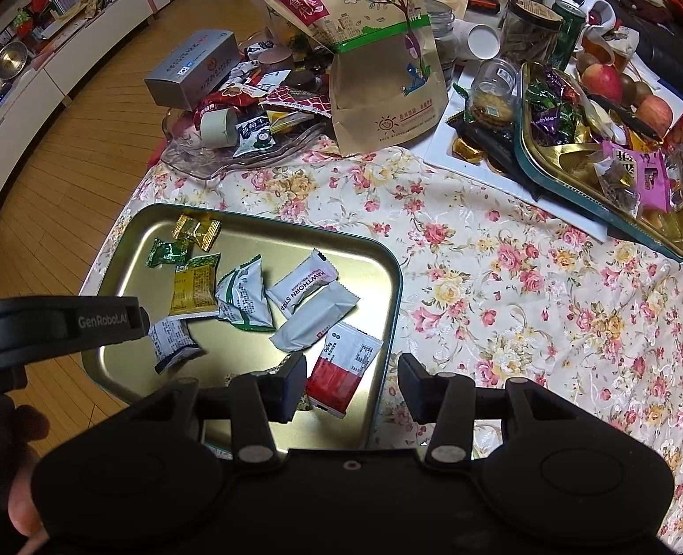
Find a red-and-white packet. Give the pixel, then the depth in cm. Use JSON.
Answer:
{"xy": [342, 370], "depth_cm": 26.7}

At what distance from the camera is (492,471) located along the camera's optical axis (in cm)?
4.7

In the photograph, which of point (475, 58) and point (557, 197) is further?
point (475, 58)

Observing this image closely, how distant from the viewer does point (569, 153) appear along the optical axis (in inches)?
10.00

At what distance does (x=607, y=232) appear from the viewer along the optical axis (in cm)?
27.6

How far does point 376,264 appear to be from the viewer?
300 mm

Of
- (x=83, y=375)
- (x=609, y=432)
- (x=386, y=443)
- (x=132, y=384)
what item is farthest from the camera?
(x=83, y=375)

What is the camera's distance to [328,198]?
12.76 inches

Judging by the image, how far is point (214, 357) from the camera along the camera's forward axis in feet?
0.931

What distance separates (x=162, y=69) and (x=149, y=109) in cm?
77.0

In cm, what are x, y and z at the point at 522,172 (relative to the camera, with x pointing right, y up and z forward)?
(18.7, 10.9, 29.1)

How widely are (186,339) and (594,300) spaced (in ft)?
1.326

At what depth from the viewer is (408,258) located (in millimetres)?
304

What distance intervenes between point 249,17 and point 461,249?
1.466m

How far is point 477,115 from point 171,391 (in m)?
0.364

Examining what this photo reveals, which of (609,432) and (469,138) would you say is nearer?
(609,432)

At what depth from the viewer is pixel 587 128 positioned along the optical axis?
0.868 feet

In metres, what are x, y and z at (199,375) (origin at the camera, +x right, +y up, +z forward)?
(-0.133, -0.091, 0.278)
